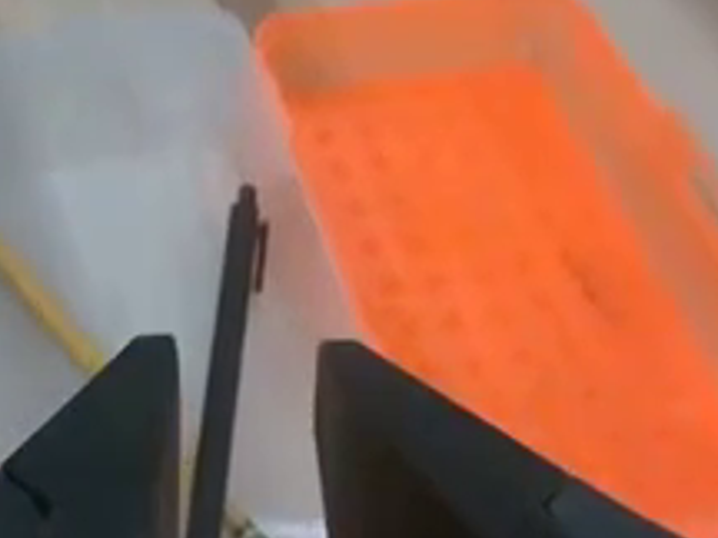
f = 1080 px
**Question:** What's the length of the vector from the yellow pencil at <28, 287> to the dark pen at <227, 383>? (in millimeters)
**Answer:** 74 millimeters or so.

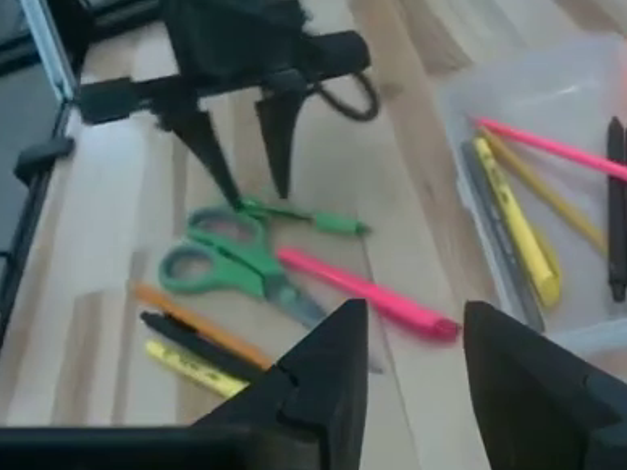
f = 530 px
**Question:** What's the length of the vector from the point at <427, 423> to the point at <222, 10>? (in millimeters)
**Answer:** 244 millimeters or so.

